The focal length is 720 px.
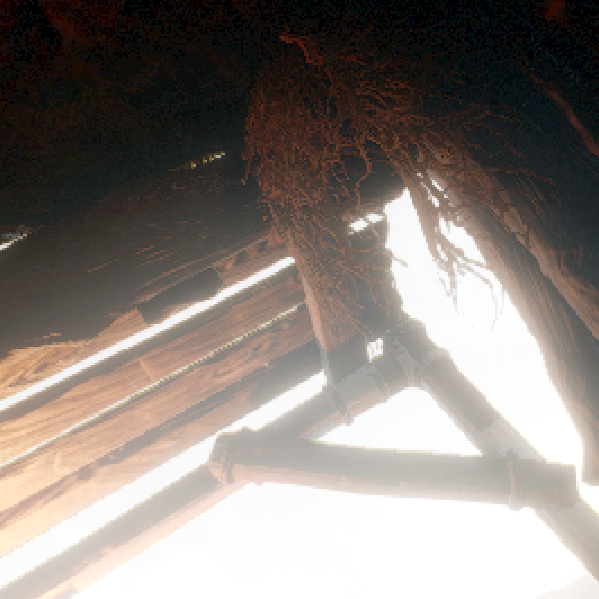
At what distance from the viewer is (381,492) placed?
179 inches

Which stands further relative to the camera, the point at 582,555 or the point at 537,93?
the point at 582,555

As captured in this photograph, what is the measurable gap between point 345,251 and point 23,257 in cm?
115

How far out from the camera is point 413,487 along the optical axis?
444 cm

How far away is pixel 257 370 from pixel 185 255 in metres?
2.08

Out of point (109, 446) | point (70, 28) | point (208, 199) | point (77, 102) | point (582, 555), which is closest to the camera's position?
point (70, 28)

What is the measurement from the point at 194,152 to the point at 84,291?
64 cm

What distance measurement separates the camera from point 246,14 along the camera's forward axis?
8.05 ft

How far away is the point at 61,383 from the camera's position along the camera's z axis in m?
4.08

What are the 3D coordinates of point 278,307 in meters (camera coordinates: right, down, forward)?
(-0.09, 0.02, 4.40)

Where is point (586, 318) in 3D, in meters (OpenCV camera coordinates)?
(0.89, 0.06, 2.15)

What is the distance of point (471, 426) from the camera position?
4667mm

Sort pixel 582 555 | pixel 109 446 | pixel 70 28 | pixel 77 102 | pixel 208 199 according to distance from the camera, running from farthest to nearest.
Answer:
pixel 109 446, pixel 582 555, pixel 208 199, pixel 77 102, pixel 70 28

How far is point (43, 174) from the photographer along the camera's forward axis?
2.73 metres

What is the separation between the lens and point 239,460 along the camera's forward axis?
4712 mm

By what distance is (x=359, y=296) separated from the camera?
4.73 metres

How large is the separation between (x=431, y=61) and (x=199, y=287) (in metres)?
1.68

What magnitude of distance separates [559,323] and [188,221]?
1.54m

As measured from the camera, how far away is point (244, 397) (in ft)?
16.1

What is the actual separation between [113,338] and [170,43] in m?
1.82

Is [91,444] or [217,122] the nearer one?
[217,122]

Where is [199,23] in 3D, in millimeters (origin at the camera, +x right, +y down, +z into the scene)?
(-339, -952, 2465)

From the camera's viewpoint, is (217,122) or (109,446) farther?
(109,446)
